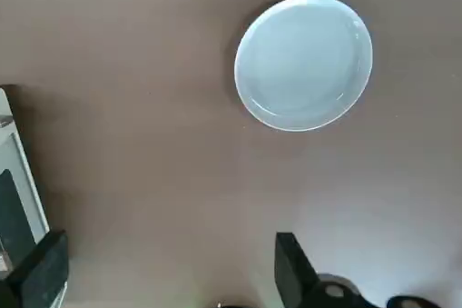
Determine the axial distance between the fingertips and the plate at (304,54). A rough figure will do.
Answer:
341 mm.
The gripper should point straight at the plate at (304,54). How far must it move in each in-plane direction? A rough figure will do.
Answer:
Right by 155 mm and up by 102 mm.
